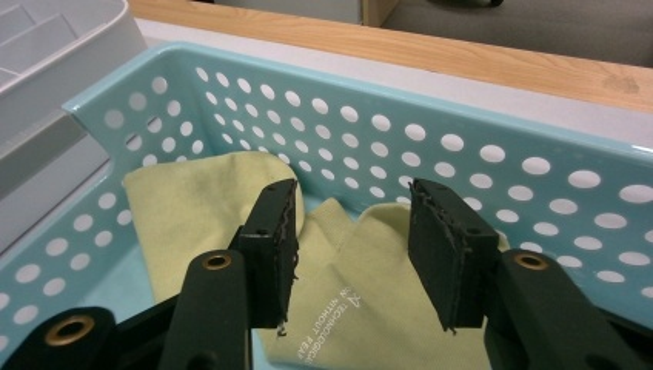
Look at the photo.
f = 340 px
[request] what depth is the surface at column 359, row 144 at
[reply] About 0.157 m
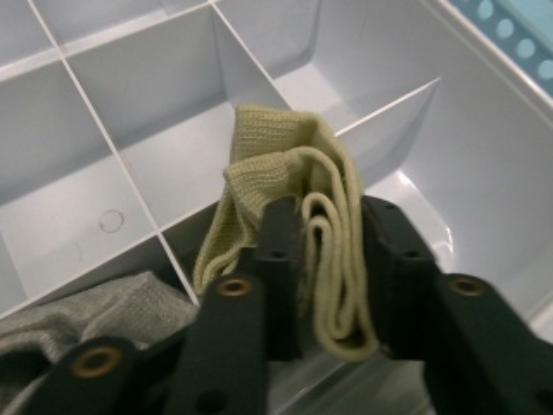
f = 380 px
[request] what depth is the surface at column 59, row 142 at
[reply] About 0.168 m
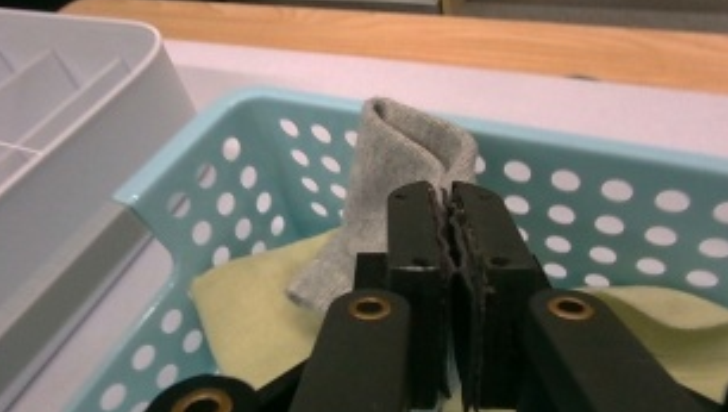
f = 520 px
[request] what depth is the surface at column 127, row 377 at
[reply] About 0.182 m
